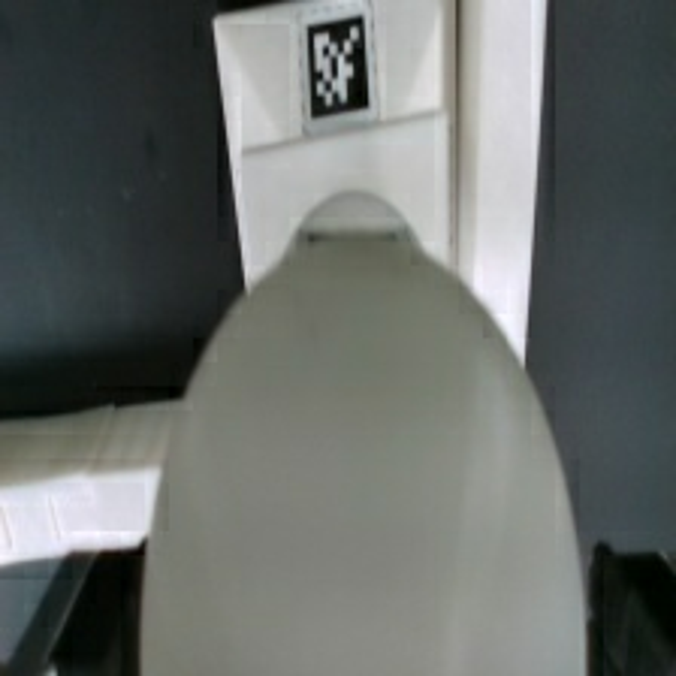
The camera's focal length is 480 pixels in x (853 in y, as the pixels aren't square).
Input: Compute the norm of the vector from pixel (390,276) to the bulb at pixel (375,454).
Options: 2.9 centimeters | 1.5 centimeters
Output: 1.5 centimeters
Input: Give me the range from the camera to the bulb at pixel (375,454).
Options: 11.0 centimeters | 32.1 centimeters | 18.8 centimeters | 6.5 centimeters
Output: 6.5 centimeters
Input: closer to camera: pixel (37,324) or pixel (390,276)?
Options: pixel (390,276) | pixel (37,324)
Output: pixel (390,276)
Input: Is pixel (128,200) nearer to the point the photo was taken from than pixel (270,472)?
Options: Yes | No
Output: No
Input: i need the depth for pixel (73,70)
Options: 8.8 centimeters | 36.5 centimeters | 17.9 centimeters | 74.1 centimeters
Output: 17.9 centimeters
